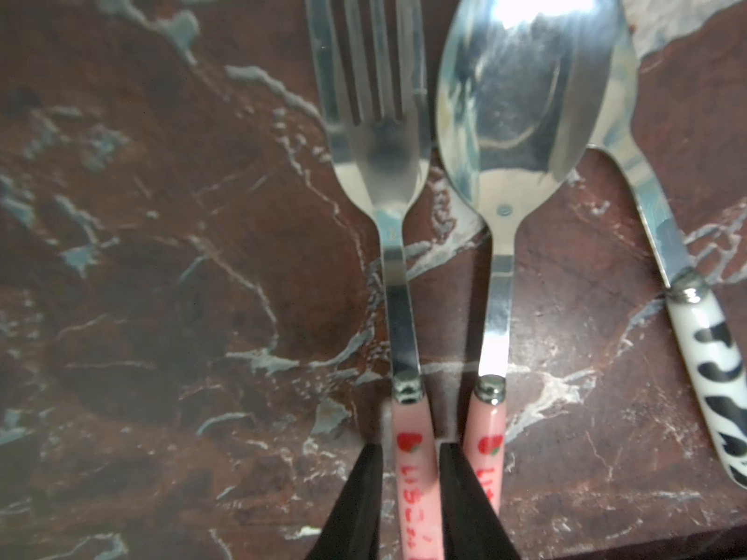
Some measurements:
> From the pink-handled spoon near (510,97), is the gripper toward the left or right edge of the image?
left
> Hey, can you tell whether the cow-patterned utensil near (710,358) is left or right of the gripper in this picture?
right
> Compared to the cow-patterned utensil near (710,358), is the pink-handled fork near (389,160) more to the left or to the right in this photo?
left
> Which way, up or down in the image, would the pink-handled spoon near (510,97) have to slide to end up at the cow-patterned utensil near (710,358)?
down
> Picture the gripper moving 30 mm forward the way it points: would its fingertips end up short of the pink-handled spoon near (510,97)? Reply YES or NO.
NO
> Ignoring left and right, is the pink-handled fork near (389,160) up or down from the cow-patterned utensil near (710,358) in the picture?
up
